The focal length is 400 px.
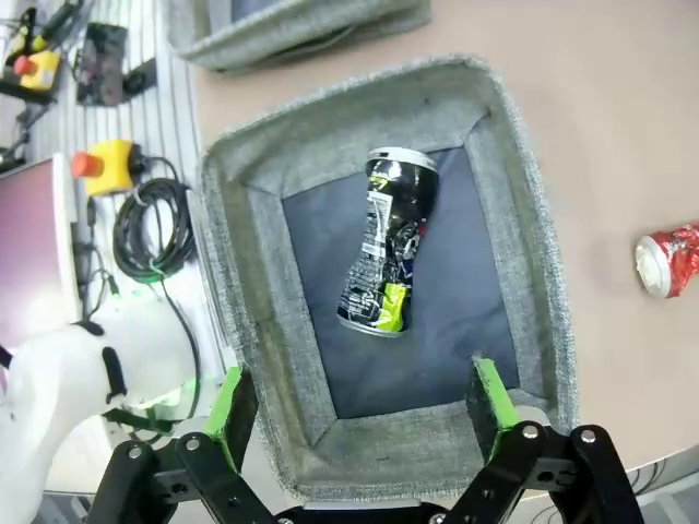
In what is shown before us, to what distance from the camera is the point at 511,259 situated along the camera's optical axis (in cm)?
28.7

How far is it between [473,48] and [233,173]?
0.227 meters

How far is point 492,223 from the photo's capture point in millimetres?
290

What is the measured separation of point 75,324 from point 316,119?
1.130 feet

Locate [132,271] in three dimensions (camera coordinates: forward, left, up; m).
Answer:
(0.508, 0.312, -0.001)

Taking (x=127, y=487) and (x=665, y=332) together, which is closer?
(x=127, y=487)

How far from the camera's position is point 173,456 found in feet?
0.296

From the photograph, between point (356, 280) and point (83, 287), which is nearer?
point (356, 280)

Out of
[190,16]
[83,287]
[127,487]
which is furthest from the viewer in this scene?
[83,287]

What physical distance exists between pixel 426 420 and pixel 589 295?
0.556ft

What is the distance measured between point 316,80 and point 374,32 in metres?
0.068

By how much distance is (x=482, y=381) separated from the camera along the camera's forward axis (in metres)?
0.123

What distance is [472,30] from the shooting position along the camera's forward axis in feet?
0.945

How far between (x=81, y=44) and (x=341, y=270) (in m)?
0.523

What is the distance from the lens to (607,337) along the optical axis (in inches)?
11.05

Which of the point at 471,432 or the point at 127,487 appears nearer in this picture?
the point at 127,487

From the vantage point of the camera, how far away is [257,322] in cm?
29.4

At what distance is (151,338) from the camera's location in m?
0.451

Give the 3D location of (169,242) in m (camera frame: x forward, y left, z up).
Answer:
(0.497, 0.245, 0.038)

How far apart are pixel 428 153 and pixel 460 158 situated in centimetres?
2.5

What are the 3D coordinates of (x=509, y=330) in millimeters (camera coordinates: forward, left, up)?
(291, -124, -46)

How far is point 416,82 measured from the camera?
0.244 meters

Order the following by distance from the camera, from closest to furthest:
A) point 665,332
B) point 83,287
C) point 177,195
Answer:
point 665,332
point 177,195
point 83,287
